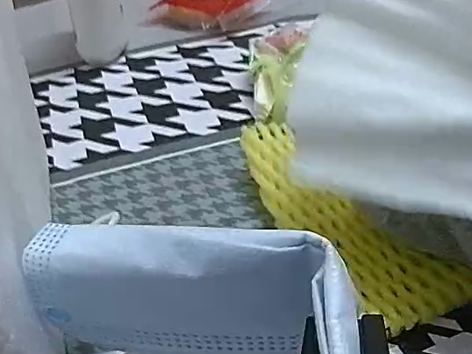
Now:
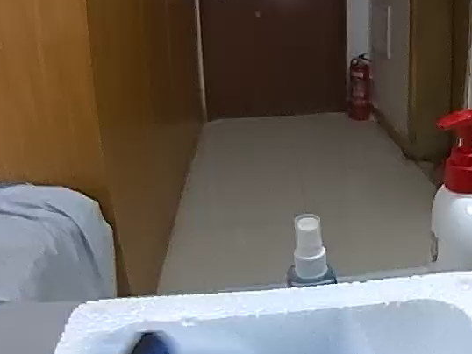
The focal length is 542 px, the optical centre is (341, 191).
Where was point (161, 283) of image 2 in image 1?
out of view
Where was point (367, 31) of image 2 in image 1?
out of view
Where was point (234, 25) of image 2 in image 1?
out of view
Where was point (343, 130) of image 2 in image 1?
out of view
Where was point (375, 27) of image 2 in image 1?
out of view
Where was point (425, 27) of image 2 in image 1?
out of view
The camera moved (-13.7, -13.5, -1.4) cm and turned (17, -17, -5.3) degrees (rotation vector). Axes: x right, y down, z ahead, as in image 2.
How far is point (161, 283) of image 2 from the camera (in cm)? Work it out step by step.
In image 1: out of view, so can't triangulate
Depth ≈ 186.6 cm
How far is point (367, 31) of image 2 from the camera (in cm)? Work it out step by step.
In image 1: out of view, so can't triangulate
Depth ≈ 376.8 cm
